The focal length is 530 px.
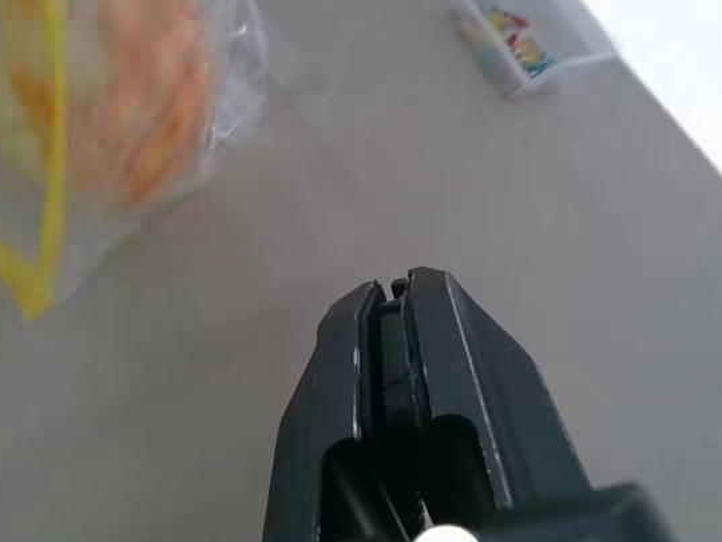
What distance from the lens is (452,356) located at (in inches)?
2.64

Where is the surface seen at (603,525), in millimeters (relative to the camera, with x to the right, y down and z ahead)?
(23, 24, 50)

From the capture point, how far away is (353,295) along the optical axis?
88 millimetres

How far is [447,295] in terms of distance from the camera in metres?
0.078

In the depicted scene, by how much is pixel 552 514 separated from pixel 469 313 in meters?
0.029

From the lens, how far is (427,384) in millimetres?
65

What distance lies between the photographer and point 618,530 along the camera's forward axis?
5.0 centimetres

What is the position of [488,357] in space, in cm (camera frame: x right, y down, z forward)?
(1.6, 1.1, 6.8)

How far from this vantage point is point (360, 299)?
85mm

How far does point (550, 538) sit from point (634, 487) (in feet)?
0.035

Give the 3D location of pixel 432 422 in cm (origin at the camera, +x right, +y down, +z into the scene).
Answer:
(0.8, 1.7, 6.2)

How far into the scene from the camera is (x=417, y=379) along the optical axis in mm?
68

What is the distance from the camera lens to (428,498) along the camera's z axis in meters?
0.066

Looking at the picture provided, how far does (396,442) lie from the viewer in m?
0.067
